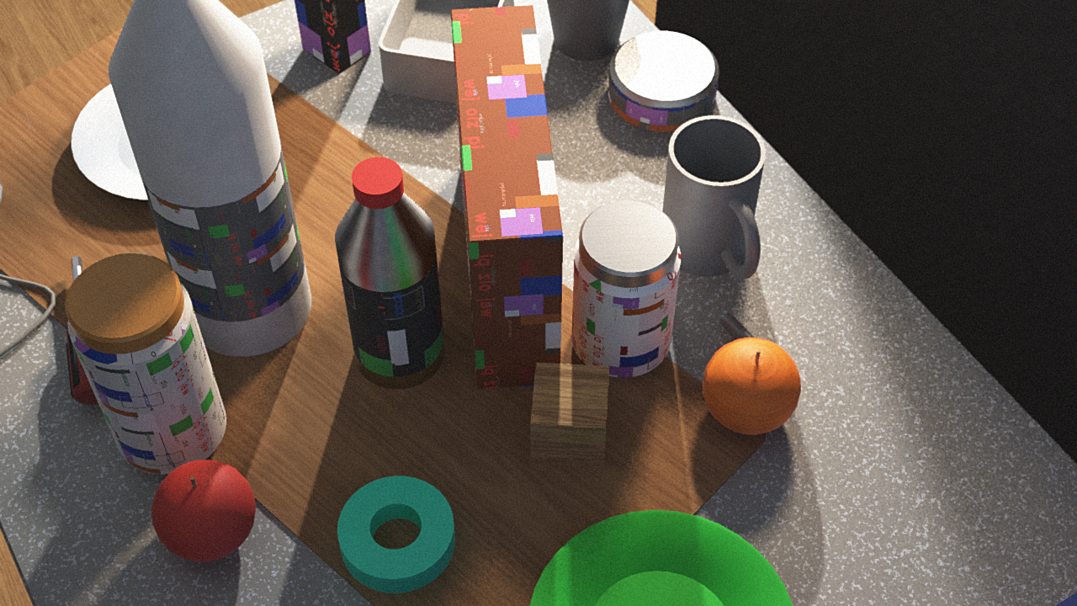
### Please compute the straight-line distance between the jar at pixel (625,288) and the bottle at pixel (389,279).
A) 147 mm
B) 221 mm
A)

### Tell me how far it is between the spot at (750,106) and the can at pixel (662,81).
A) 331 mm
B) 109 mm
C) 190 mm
A)

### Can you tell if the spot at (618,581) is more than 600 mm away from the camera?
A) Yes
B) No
A)

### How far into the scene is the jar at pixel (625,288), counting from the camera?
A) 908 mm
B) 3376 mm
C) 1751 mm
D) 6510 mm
A)

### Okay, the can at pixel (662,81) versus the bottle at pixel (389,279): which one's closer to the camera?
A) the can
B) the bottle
B)

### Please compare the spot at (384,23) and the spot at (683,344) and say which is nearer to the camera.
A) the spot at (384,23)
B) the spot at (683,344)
B)

